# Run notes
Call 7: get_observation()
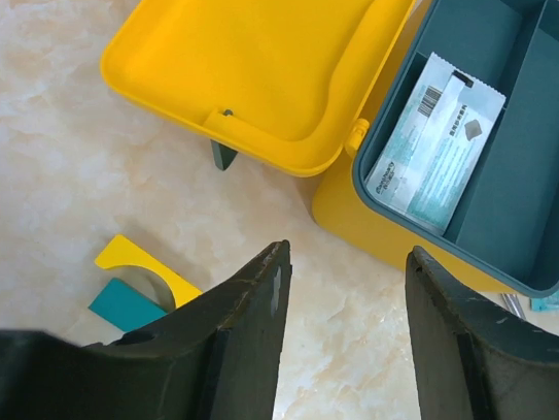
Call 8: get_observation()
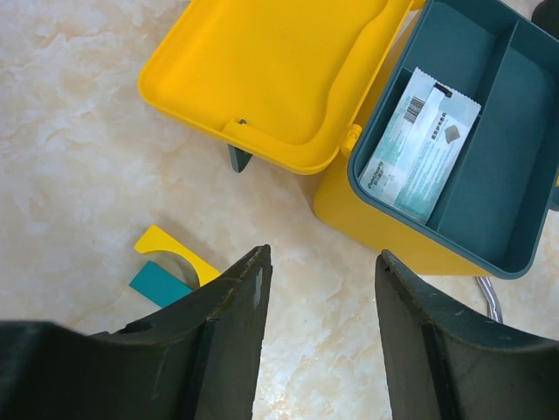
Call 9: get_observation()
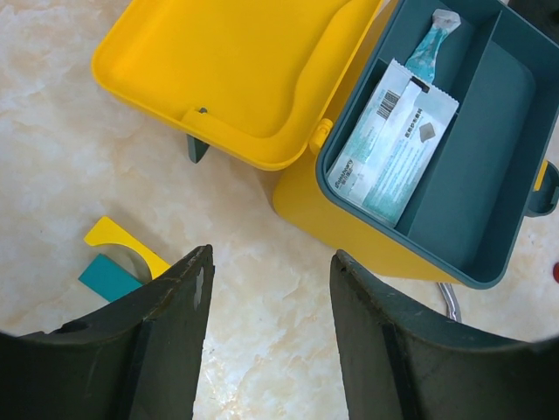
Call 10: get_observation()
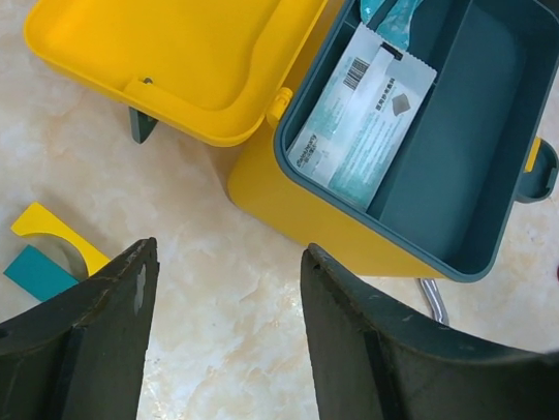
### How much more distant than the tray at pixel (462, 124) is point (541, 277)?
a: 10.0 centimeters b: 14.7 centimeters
b

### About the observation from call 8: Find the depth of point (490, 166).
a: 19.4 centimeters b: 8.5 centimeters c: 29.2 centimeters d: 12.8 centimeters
c

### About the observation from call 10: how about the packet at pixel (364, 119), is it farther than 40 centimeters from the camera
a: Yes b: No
b

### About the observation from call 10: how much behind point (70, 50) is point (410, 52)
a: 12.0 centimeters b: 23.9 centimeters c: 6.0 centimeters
c

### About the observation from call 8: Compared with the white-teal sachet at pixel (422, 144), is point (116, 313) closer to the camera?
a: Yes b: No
b

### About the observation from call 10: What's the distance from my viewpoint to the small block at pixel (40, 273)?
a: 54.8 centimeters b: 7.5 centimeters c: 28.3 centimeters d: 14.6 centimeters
c

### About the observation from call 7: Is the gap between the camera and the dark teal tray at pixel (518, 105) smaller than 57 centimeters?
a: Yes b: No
a

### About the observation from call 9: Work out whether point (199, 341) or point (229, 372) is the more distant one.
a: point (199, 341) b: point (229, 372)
b

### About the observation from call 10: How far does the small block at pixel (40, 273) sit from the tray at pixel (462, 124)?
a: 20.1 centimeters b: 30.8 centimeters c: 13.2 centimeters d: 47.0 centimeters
b

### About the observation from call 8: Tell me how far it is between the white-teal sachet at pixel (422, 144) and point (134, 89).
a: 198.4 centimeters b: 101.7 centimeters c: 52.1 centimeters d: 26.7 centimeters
d

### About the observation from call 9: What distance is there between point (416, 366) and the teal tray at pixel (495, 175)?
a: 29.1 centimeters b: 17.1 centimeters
a

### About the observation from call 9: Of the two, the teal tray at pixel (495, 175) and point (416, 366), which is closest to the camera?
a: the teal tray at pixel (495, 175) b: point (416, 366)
b

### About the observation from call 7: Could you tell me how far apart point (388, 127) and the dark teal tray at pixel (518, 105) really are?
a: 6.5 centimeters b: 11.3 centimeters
b

